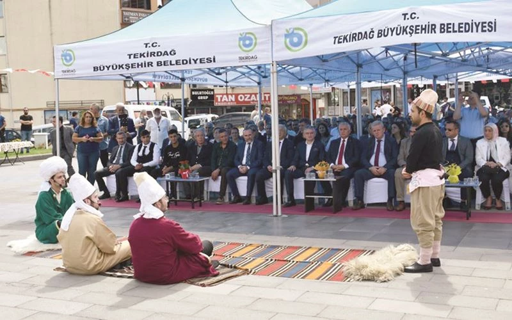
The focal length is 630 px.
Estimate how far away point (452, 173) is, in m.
9.21
